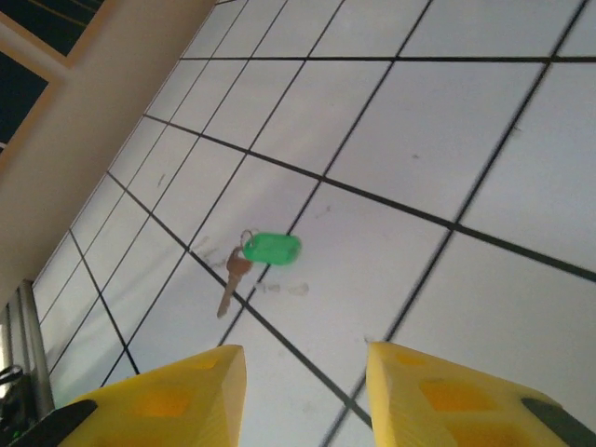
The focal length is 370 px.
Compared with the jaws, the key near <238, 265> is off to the left.
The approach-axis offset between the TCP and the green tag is 14.7 cm.
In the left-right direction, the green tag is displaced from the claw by 1.8 cm left.
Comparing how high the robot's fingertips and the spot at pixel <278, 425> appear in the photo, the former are higher.
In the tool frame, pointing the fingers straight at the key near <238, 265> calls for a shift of 4.5 cm left and 7.2 cm down.
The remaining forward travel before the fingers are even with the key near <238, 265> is 15.9 cm.
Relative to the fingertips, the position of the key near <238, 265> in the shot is higher.
